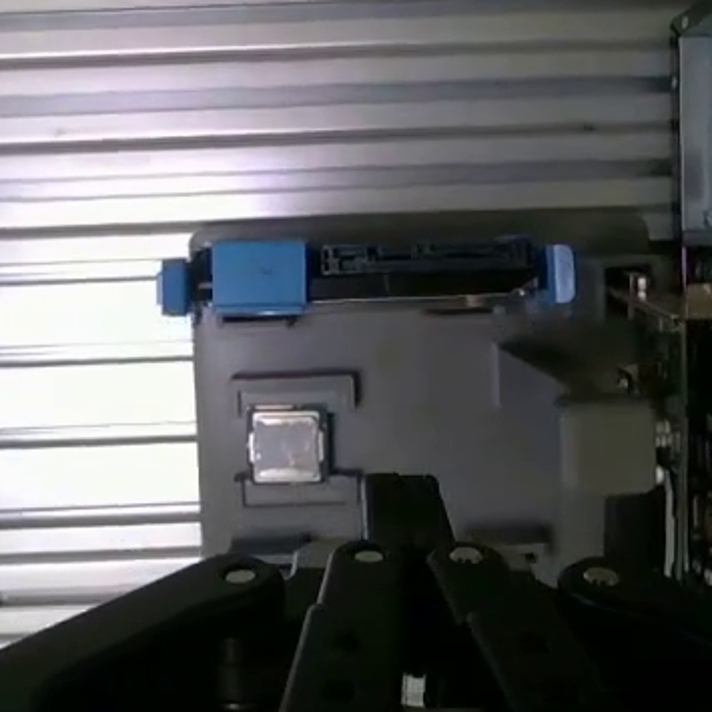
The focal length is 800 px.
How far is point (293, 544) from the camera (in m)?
0.364
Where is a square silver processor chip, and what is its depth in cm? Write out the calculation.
Pixel: (287, 436)
Edge pixels: (286, 408), (286, 484)
Apparent size = 484 - 408 = 76 px
Physical size ~ 3.5 cm
Depth = focal length * physical size / apparent size = 800 * 3.5 / 76 = 36.8 cm
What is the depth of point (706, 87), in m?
0.360
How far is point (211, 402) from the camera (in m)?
0.371
